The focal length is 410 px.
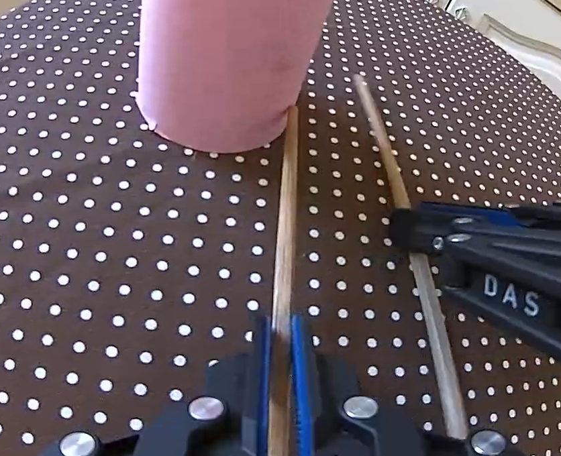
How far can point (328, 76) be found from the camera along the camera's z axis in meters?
0.246

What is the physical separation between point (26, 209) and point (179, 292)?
2.92 inches

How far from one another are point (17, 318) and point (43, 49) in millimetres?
166

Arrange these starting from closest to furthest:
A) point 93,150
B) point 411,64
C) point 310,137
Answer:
point 93,150
point 310,137
point 411,64

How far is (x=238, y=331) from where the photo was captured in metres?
0.145

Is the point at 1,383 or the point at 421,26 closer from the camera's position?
the point at 1,383

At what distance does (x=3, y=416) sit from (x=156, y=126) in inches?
5.52

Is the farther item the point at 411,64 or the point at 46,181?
the point at 411,64

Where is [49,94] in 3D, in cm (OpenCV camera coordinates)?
(-12.0, -6.9, 18.2)

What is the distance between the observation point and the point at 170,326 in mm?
139

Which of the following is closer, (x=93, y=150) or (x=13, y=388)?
(x=13, y=388)

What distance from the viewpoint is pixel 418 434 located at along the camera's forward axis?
69 mm

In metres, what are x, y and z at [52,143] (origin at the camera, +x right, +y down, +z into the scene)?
(-0.105, -0.039, 0.168)

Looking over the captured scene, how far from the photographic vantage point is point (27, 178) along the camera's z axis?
15.5 centimetres

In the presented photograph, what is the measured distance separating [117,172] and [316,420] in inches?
5.31

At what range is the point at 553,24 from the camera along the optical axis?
455 mm

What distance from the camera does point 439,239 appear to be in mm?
141

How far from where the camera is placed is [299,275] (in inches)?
6.46

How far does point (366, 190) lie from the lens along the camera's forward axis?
0.650 ft

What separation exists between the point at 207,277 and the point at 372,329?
68 mm

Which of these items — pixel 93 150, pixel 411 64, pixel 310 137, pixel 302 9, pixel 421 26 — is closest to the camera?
pixel 302 9

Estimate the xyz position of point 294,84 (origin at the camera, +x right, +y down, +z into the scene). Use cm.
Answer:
(0.6, -6.4, 17.7)

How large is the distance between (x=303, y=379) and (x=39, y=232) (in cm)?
11.8
